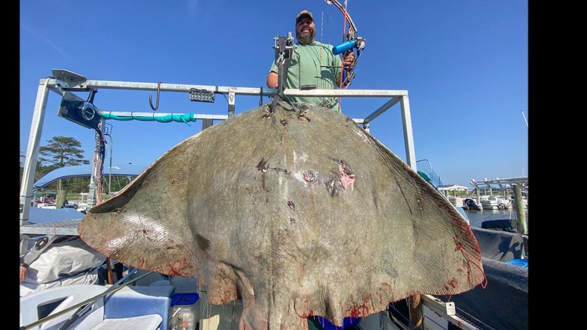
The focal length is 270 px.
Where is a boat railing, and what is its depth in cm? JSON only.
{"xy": [91, 86], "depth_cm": 132.7}
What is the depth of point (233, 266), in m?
0.803
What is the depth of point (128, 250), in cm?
93.7
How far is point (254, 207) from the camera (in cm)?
78.6
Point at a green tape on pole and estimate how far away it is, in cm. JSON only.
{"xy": [154, 117], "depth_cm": 180.1}
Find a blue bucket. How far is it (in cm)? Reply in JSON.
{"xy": [335, 328], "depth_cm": 164.0}
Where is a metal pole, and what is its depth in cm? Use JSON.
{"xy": [33, 150], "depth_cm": 125.4}
